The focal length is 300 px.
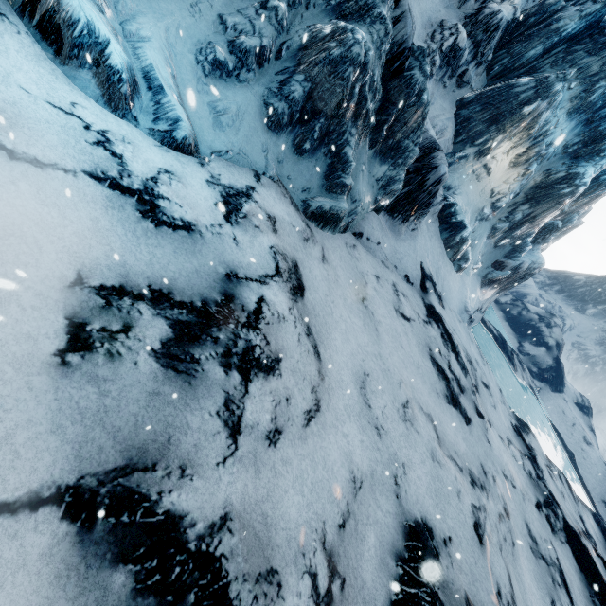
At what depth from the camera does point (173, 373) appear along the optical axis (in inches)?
133

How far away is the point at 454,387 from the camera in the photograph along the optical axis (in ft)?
34.1

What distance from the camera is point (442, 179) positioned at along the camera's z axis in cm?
1176

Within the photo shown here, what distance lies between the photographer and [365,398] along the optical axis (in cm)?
618

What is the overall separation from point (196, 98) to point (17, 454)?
6176 millimetres

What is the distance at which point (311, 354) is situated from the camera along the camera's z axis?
211 inches

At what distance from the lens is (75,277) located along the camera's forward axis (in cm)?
325

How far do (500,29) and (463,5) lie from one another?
238 centimetres

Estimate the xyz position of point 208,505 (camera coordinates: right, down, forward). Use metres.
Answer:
(-0.93, 1.99, 2.98)

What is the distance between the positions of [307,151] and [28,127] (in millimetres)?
5651

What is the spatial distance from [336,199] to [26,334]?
724cm

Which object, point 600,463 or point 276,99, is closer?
point 276,99

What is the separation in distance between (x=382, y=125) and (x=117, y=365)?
9.91 meters

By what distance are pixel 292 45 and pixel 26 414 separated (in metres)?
8.68

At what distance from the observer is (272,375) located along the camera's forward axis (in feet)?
14.0

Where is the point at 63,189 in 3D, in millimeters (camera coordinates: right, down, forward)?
(-2840, -1344, 3600)

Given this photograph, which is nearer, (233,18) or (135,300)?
(135,300)

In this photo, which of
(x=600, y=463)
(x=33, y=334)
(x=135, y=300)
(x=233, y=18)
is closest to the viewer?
(x=33, y=334)

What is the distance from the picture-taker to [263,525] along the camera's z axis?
3275 mm

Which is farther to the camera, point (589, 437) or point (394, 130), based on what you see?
point (589, 437)

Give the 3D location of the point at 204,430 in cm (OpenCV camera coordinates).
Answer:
(-108, 139, 330)

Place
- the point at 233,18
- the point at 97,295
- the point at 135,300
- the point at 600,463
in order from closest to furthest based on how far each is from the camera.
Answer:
the point at 97,295 → the point at 135,300 → the point at 233,18 → the point at 600,463

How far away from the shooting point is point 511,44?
17.5 metres
